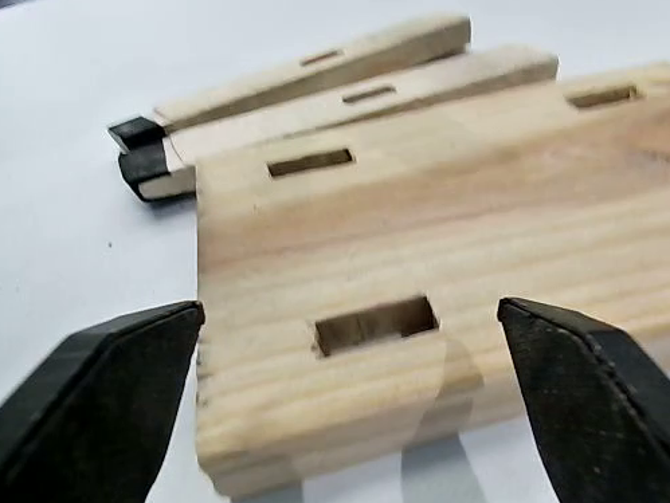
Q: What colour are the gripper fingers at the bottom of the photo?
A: The gripper fingers are black.
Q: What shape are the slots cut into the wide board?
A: Narrow rectangles
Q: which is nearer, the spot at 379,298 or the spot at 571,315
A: The spot at 571,315.
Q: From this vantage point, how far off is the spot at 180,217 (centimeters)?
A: 22.4 cm.
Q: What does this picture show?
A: A wide wooden board with slots cut through it lies on a pale surface beside narrower slotted wooden pieces, with dark gripper fingers in the foreground.
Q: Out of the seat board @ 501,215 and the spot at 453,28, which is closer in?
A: The seat board @ 501,215.
